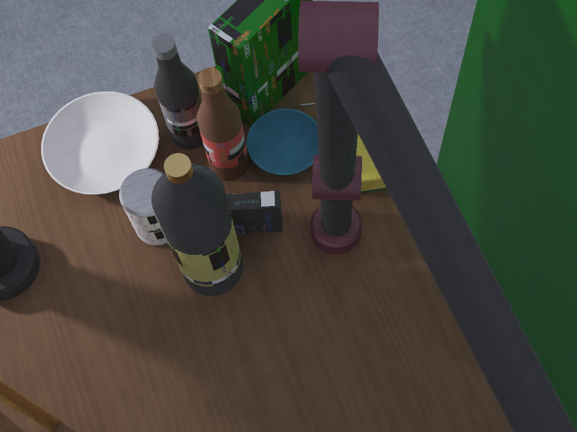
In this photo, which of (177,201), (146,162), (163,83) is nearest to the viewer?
(177,201)

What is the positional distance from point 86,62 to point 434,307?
4.785ft

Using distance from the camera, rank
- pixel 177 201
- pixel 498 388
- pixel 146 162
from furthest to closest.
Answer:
pixel 146 162, pixel 177 201, pixel 498 388

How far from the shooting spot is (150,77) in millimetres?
2255

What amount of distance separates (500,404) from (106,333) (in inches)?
26.29

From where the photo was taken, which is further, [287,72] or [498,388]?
[287,72]

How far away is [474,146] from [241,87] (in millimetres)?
715

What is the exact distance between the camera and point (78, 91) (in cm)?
224.6

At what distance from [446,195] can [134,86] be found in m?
1.722

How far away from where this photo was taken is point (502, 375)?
25.08 inches

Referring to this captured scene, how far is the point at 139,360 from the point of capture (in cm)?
115.0

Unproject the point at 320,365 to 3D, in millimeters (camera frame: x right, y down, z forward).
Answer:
(44, 203, 1136)

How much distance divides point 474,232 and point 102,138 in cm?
98.0

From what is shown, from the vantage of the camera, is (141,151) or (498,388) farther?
(141,151)

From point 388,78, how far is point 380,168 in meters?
0.070

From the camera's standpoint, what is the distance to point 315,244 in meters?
1.204

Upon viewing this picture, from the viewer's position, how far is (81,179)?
4.141ft

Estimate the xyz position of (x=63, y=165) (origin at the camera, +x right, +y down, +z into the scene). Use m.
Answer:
(-0.342, -0.077, 1.269)

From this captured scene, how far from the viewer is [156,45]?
108.8cm

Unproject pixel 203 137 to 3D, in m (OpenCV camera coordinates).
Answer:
(-0.119, -0.109, 1.168)

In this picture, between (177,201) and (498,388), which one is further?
(177,201)

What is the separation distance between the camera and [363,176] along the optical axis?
1209mm

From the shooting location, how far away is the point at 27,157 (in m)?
1.293
